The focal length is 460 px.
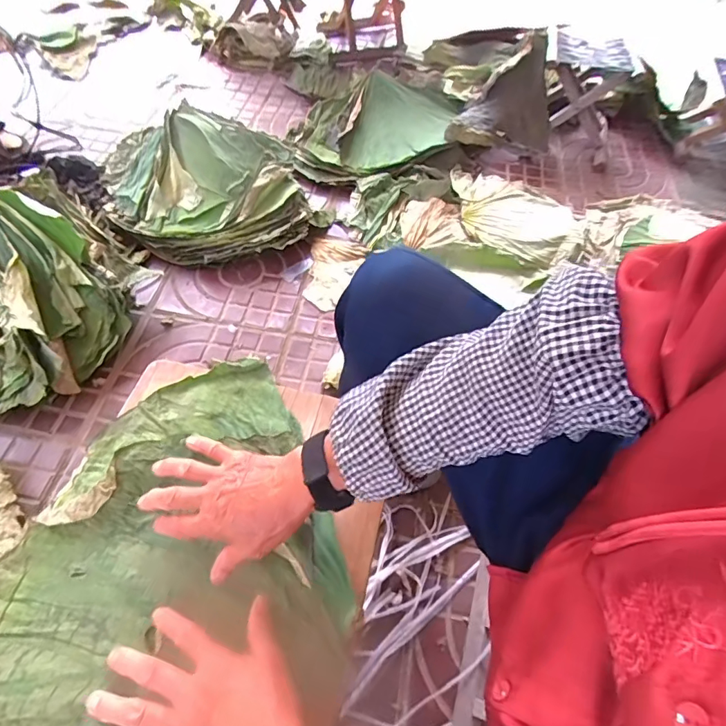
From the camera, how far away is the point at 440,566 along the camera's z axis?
2.363ft

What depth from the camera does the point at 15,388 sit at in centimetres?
78.0

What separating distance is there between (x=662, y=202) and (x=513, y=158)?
41.0cm

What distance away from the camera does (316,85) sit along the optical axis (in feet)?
4.583

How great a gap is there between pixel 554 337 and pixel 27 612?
50.0 centimetres

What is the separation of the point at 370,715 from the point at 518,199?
1146mm

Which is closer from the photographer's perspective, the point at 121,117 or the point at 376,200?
the point at 376,200

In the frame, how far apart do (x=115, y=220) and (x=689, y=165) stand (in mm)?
1556

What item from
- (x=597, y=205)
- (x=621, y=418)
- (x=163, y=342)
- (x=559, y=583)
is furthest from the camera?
(x=597, y=205)

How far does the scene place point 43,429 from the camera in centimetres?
83.0

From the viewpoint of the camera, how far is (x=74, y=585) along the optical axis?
1.398ft

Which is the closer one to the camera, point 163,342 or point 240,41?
point 163,342

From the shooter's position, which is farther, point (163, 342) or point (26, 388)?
point (163, 342)

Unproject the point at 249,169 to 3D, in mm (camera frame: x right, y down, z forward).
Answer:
(-253, -435, 1023)

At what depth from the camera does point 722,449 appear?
204mm

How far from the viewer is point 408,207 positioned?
1.137 m

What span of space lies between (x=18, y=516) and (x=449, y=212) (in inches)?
41.45

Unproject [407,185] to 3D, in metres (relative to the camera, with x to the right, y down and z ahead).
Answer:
(0.115, -0.457, 1.177)

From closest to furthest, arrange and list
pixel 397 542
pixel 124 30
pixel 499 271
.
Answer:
pixel 397 542 → pixel 499 271 → pixel 124 30

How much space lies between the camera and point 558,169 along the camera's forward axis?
1.322 meters

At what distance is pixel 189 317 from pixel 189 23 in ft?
3.879

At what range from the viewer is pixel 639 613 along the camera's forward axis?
0.222m

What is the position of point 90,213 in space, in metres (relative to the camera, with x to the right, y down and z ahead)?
(-0.587, -0.322, 0.986)
